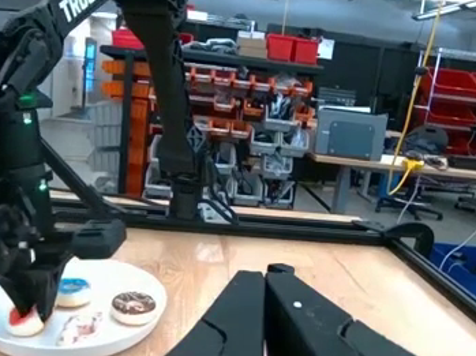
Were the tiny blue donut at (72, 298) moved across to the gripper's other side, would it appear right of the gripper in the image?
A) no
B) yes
B
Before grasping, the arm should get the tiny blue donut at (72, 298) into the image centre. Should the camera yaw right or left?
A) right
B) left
B
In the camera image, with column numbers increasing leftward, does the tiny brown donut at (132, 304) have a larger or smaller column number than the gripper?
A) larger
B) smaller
A
